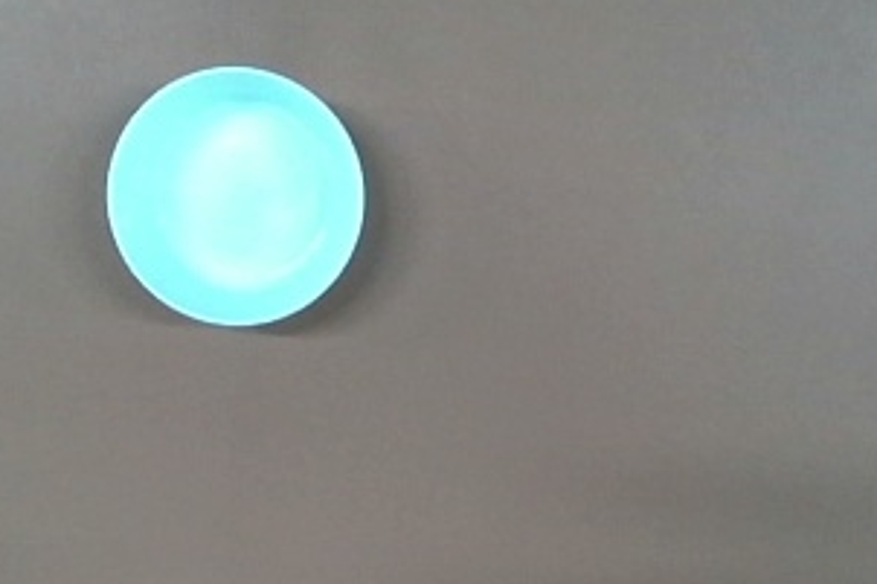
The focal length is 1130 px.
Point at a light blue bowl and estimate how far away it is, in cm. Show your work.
Location: (230, 181)
Opposite edges: (108, 196), (364, 196)
Apparent span = 364 - 108 = 256 px
Physical span ≈ 12.2 cm
Distance from the camera = focal length * physical span / apparent span = 1130 * 12.2 / 256 = 53.9 cm
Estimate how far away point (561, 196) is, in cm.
56.3
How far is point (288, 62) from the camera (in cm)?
55.5
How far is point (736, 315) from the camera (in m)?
0.572
